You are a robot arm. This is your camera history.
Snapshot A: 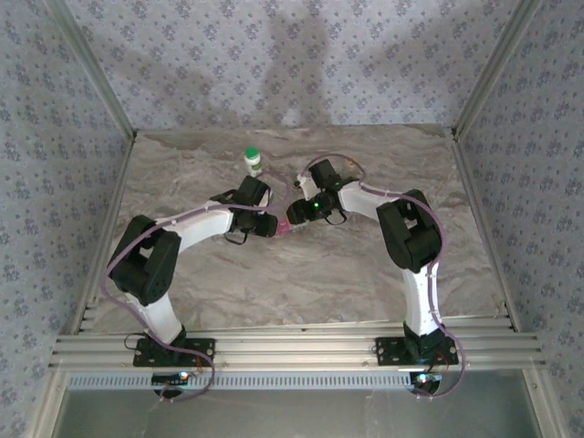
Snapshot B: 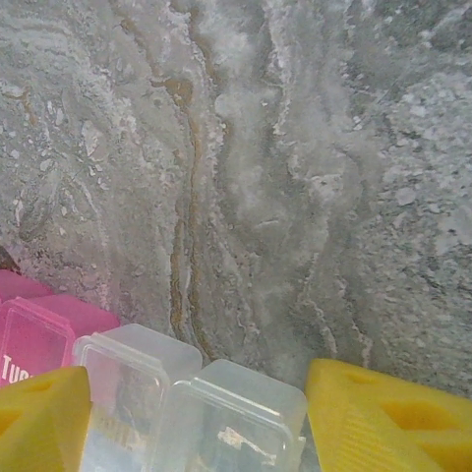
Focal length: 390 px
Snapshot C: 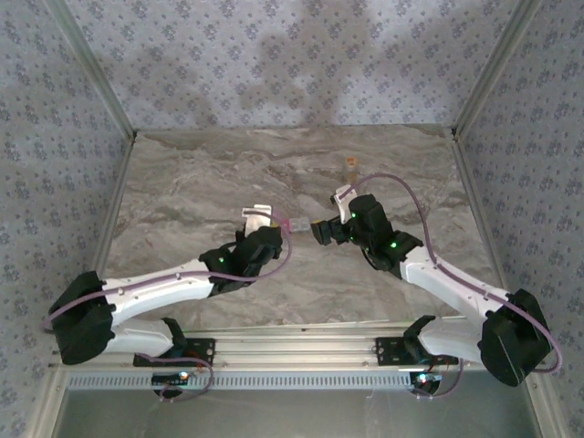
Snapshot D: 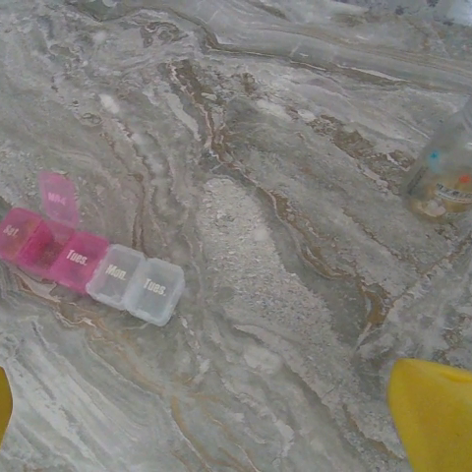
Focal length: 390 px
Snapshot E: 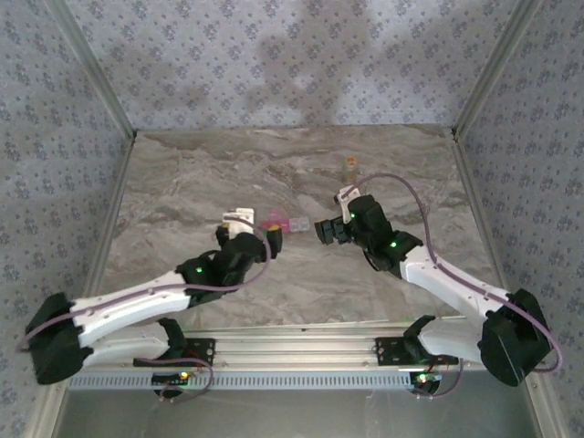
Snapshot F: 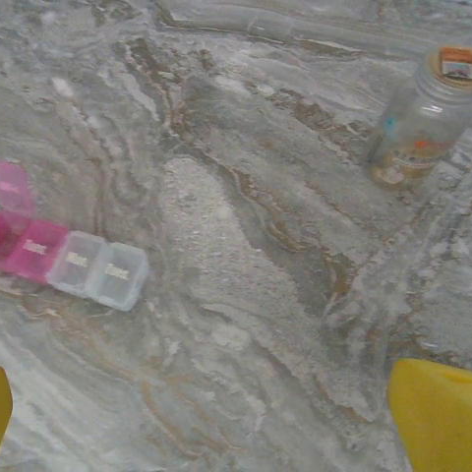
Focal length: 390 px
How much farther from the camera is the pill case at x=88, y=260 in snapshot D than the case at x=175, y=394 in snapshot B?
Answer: 17.7cm.
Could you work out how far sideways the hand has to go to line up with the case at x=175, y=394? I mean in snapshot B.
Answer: Left 0.5cm.
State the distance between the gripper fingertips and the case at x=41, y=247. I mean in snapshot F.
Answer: 19.1cm.
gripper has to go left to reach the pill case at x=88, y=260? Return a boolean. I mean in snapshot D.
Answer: True
